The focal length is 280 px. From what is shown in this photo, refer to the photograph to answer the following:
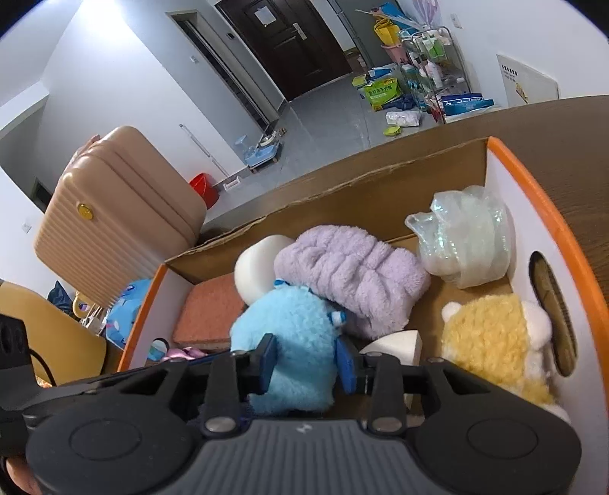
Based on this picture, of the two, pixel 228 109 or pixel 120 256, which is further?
pixel 228 109

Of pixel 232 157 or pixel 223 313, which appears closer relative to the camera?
pixel 223 313

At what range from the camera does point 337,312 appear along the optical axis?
0.163 metres

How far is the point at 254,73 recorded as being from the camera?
3.182 m

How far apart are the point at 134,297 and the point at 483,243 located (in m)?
0.342

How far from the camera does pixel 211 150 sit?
2389 millimetres

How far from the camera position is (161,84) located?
5.966 ft

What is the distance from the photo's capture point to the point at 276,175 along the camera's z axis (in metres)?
2.291

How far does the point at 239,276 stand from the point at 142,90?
2721 mm

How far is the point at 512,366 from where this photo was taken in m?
0.085

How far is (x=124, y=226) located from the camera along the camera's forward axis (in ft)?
0.972

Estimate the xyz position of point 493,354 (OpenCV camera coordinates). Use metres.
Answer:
(0.076, 0.032, 0.093)

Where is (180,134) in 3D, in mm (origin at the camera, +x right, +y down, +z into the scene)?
(-1168, -1317, 2231)

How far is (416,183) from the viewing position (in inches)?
7.02

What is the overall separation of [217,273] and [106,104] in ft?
9.739

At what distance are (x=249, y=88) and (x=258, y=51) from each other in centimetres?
91.6

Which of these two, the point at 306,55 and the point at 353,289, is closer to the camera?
the point at 353,289
